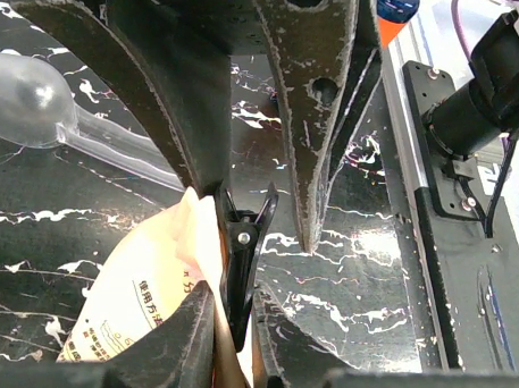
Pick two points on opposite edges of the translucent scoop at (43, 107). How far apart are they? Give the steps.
Real size ≈ 5.4 cm
Edges: (32, 146), (54, 70)
Size in pixels = √((54 - 32)² + (146 - 70)²) = 79 px
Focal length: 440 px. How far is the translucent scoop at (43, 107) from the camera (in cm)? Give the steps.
Depth = focal length × real size / size in pixels = 440 × 5.4 / 79 = 30.1 cm
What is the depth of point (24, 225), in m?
0.29
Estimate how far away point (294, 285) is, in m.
0.35
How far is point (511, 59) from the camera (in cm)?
37.1
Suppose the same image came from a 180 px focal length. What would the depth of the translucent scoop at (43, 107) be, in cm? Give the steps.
Depth = focal length × real size / size in pixels = 180 × 5.4 / 79 = 12.3 cm
